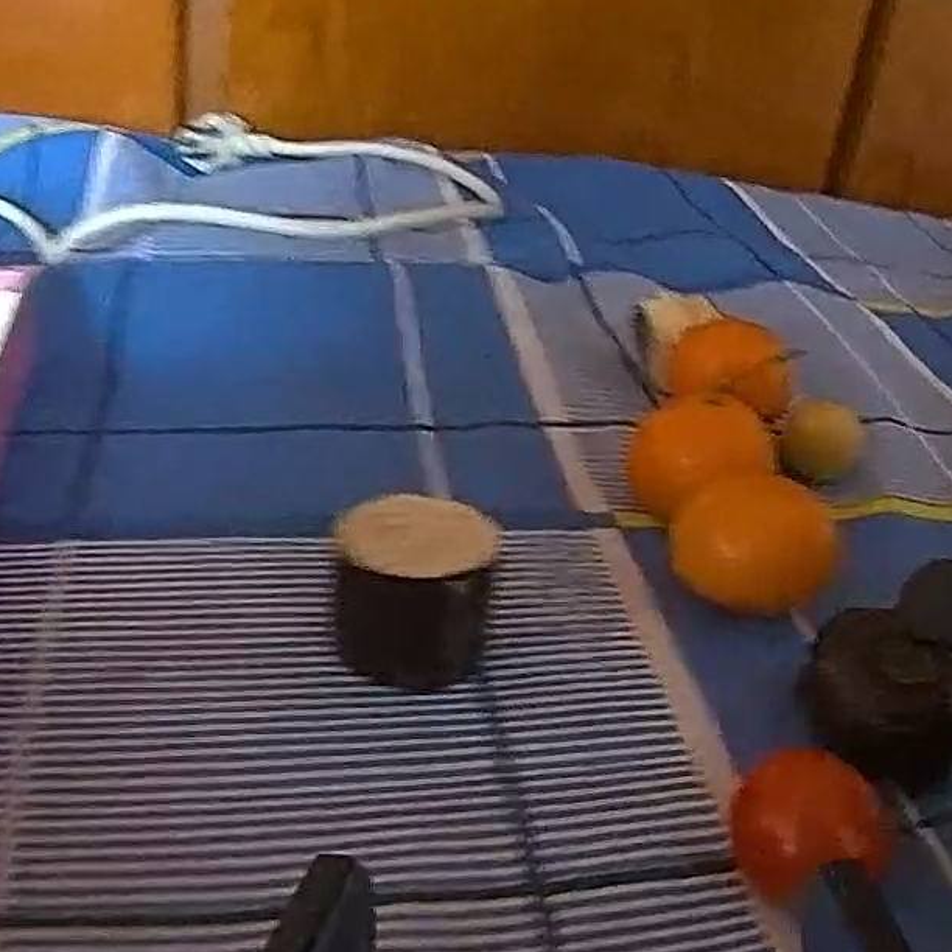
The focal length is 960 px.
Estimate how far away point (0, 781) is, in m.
0.151
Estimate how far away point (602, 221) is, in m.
0.416
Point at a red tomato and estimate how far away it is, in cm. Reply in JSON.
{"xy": [805, 814], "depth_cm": 15.4}
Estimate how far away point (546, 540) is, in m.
0.239
